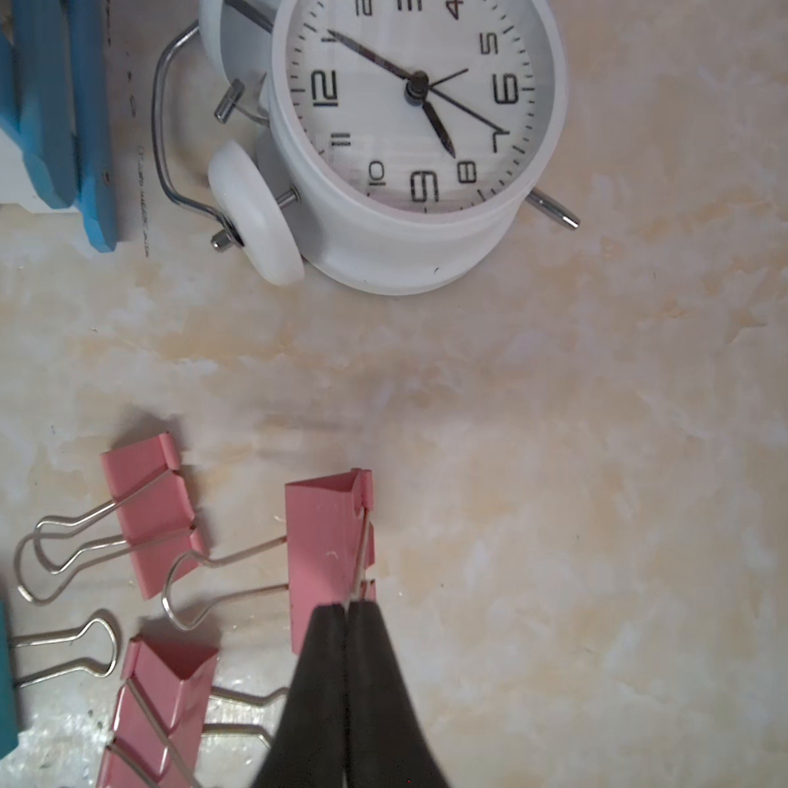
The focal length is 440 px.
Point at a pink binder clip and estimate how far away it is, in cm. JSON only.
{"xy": [150, 502], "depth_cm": 16.3}
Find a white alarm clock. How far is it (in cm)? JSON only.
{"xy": [409, 108], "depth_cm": 15.3}
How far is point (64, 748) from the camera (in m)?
0.17
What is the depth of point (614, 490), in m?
0.21
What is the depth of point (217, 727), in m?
0.18
